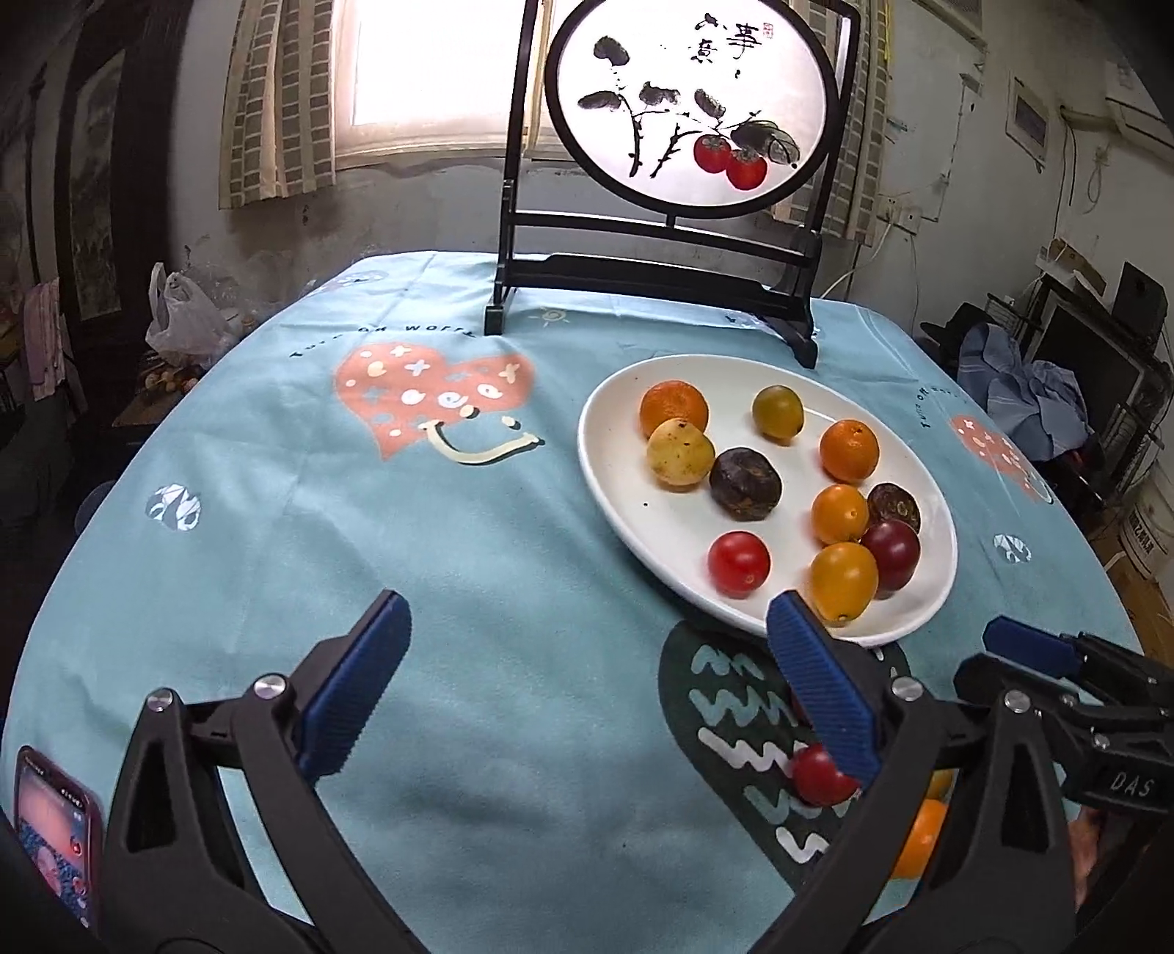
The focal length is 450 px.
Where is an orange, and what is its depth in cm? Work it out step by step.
Location: (670, 398)
Edge pixels: (639, 411), (707, 403)
Size in pixels = sqrt((707 - 639)^2 + (411 - 403)^2) = 68 px
Real size: about 4.4 cm
Distance from the camera = focal length * real size / size in pixels = 450 * 4.4 / 68 = 29.1 cm
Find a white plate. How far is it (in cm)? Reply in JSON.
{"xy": [666, 528], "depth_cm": 23.7}
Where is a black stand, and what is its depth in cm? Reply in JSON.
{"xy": [784, 306], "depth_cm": 47.9}
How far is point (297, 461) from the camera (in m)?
0.240
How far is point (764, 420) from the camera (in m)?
0.306
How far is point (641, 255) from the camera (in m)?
1.003
